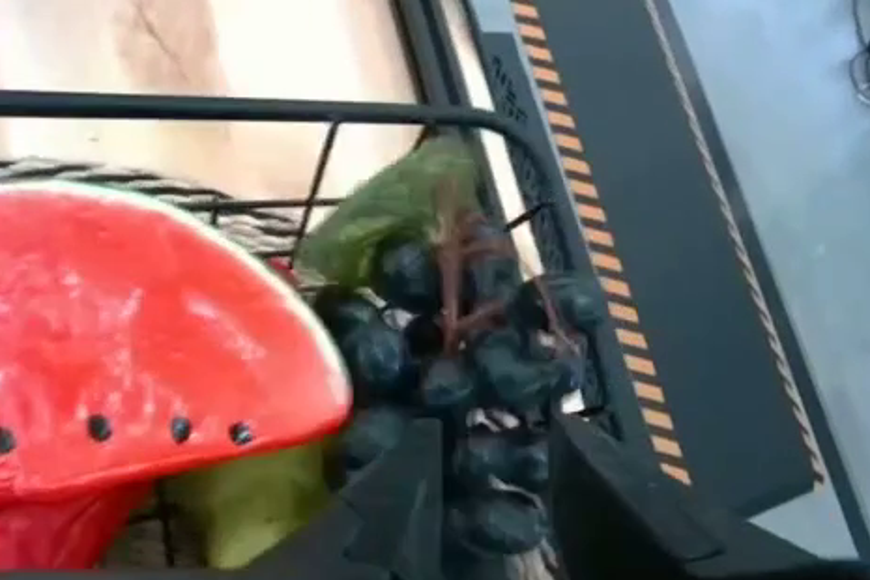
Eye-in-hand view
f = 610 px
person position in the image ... Not in view.
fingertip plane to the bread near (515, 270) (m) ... No bread in this image.
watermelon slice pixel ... (75, 356)
